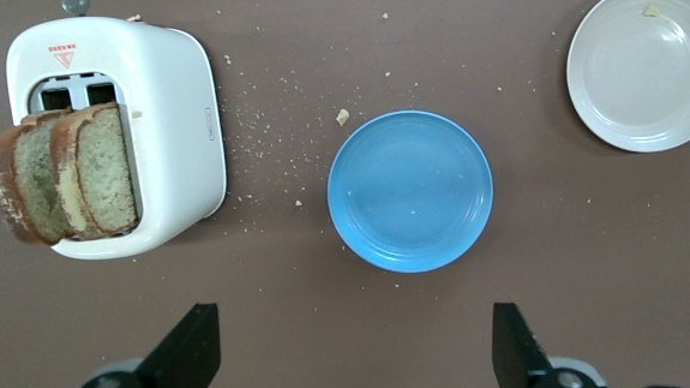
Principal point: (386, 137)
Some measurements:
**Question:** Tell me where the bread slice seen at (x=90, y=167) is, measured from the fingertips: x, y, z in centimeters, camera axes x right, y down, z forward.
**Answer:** [-23.2, -3.8, 21.2]

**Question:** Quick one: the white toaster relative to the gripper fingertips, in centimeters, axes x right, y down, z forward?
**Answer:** [-26.2, -12.7, 24.1]

